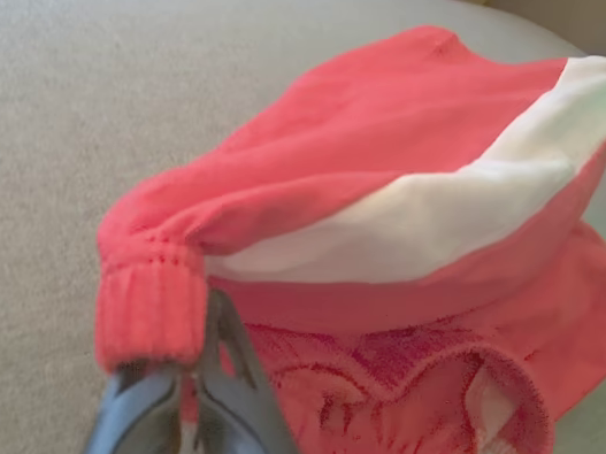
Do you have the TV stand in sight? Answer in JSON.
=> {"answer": false}
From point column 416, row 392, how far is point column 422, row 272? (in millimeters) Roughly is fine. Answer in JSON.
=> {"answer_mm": 74}
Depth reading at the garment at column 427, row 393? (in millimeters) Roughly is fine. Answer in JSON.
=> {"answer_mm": 196}
